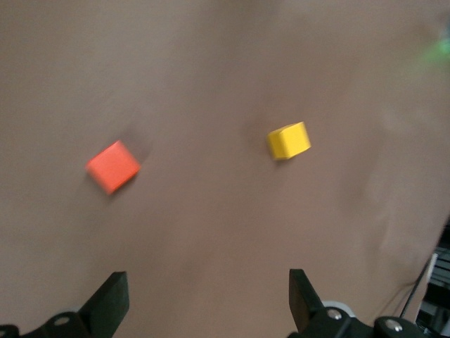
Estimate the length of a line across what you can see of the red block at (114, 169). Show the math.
Physical size ≈ 5.1 cm
Opposite edges: (101, 152), (125, 182)
Size in pixels = √((125 − 101)² + (182 − 152)²) = 38 px
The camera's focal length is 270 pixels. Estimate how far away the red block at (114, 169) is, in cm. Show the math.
Distance = focal length × physical size / size in pixels = 270 × 5.1 / 38 = 36.2 cm
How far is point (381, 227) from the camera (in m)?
0.631
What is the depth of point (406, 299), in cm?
66.7
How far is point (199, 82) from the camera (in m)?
0.461
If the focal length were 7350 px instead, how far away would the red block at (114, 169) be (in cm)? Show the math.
Distance = focal length × physical size / size in pixels = 7350 × 5.1 / 38 = 986.4 cm
